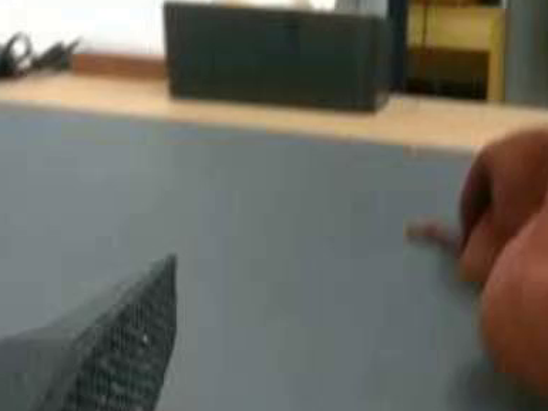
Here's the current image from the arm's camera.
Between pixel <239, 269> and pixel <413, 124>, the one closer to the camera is pixel <239, 269>.
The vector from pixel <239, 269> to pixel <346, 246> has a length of 5.7 centimetres.
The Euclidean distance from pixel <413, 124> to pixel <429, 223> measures 29.6 centimetres.
